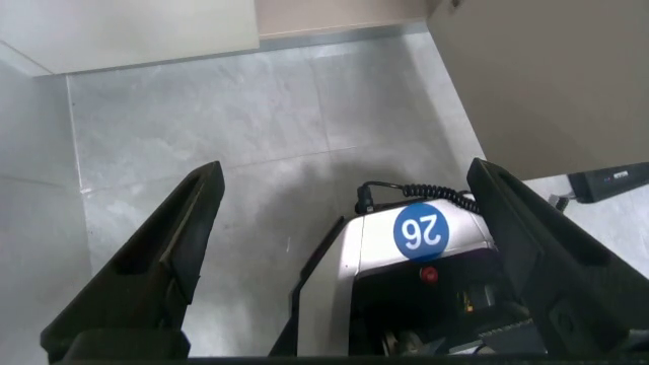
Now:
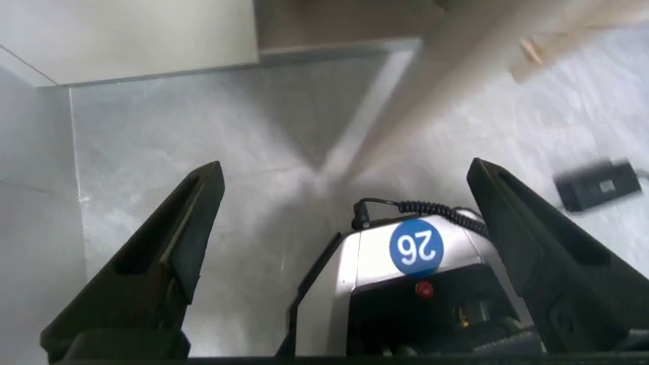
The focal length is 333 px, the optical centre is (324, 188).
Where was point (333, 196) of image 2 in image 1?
[336, 184]
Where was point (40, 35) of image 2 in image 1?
[30, 23]
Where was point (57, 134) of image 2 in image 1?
[56, 124]
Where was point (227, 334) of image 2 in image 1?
[231, 320]
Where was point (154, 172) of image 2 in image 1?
[155, 162]
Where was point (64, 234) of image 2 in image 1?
[67, 226]
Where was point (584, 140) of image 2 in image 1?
hidden
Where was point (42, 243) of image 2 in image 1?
[45, 235]
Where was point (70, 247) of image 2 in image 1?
[74, 239]
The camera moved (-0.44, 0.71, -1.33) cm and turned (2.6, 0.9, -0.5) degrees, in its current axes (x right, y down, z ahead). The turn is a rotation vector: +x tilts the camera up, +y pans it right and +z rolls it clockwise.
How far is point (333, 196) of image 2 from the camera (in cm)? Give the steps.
Match in image 1: (336, 184)
Lens distortion: small
With the camera's turn undone = (336, 184) rotated by (-2.6, -0.9, 0.5) degrees = (331, 199)
Parallax in y = 199 − 196 = 3 px, too small to triangulate
Depth ≈ 80.6 cm
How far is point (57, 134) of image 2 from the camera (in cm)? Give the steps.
Match in image 1: (56, 124)
Lens distortion: small
With the camera's turn undone = (56, 124) rotated by (-2.6, -0.9, 0.5) degrees = (50, 136)
Parallax in x = 50 − 57 = -7 px, too small to triangulate
Depth ≈ 66.7 cm
